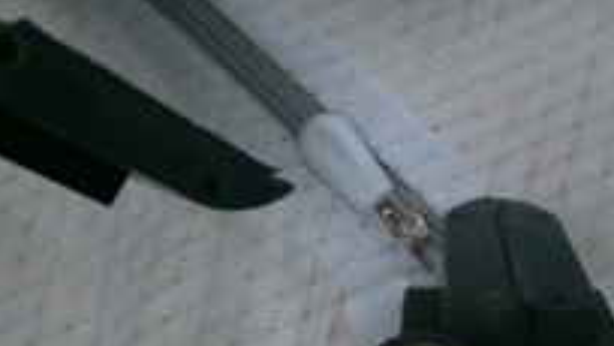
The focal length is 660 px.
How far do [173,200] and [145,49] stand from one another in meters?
0.032

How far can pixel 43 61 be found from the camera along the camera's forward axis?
94 mm

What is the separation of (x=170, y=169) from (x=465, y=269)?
51 millimetres

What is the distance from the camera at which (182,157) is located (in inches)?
4.07

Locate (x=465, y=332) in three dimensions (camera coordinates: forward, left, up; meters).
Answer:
(0.063, -0.016, -0.016)

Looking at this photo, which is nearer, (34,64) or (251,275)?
(34,64)

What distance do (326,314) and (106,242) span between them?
46mm

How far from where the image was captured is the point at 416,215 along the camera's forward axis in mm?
120

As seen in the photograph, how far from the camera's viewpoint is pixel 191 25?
140mm

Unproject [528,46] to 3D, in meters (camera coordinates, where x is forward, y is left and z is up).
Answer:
(0.121, -0.042, 0.024)

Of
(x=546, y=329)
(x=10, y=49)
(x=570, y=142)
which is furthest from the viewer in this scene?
(x=570, y=142)

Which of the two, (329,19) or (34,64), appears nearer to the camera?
(34,64)

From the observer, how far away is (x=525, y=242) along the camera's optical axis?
76 mm

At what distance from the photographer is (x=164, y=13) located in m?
0.142

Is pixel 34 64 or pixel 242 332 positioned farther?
pixel 242 332

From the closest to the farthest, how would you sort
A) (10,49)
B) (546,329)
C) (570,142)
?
(546,329) → (10,49) → (570,142)

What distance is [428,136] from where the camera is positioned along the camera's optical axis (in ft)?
0.401

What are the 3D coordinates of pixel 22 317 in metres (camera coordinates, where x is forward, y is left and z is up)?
(0.137, 0.053, -0.028)

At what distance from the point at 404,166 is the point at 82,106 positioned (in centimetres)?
5.4

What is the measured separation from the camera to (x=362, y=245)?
121mm

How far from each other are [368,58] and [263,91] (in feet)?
0.071

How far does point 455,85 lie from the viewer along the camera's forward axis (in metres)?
0.124
